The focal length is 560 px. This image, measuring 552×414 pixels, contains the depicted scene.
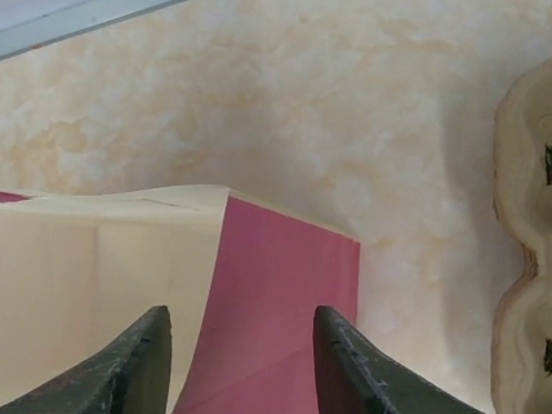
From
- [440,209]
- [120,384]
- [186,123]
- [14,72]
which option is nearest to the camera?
[120,384]

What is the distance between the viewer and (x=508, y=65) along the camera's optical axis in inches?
14.58

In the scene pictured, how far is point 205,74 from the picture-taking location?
0.423 metres

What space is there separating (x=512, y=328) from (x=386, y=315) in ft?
0.325

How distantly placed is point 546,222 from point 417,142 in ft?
0.353

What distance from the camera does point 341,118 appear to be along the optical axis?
0.395 meters

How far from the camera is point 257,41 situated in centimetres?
41.4

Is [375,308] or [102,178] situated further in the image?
[102,178]

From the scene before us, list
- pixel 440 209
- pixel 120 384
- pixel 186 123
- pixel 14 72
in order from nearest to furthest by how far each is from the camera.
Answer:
1. pixel 120 384
2. pixel 440 209
3. pixel 186 123
4. pixel 14 72

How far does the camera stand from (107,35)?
0.446 m

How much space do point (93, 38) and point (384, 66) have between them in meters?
0.232

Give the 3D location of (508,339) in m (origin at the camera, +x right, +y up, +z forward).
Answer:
(0.122, -0.070, 0.294)

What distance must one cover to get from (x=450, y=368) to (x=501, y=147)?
15.4 centimetres

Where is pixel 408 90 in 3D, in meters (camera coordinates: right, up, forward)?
(0.089, 0.078, 0.385)

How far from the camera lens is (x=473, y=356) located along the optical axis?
1.189 feet

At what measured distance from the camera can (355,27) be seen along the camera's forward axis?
1.304ft

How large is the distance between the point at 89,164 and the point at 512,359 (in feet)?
1.090

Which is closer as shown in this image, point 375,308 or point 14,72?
point 375,308

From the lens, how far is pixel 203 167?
419 mm

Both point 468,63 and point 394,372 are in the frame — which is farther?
point 468,63

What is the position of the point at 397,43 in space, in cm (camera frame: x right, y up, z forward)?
(8.3, 11.1, 38.9)

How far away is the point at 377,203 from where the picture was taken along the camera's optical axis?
1.264ft
